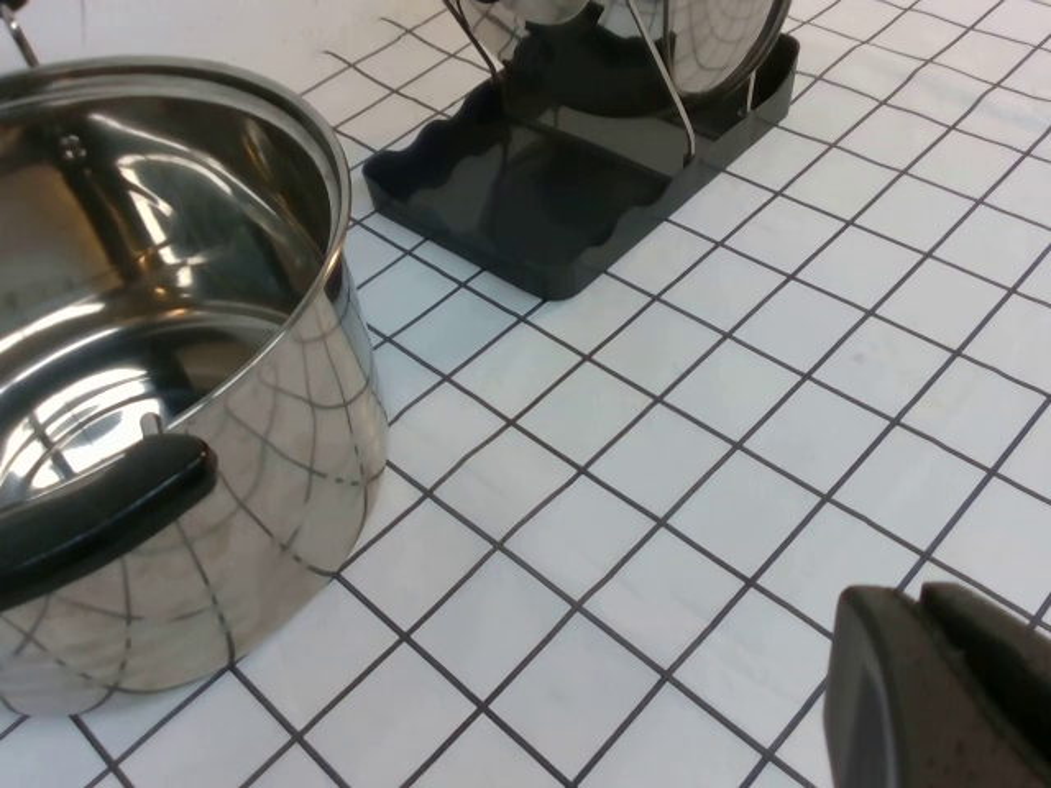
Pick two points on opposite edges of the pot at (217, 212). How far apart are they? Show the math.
Real span ~ 23.3 cm
Edge pixels: (192, 63), (192, 678)
Span in the image = 678 - 63 = 615 px
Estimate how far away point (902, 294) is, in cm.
44.7
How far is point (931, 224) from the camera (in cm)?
47.7
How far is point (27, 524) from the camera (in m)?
0.216
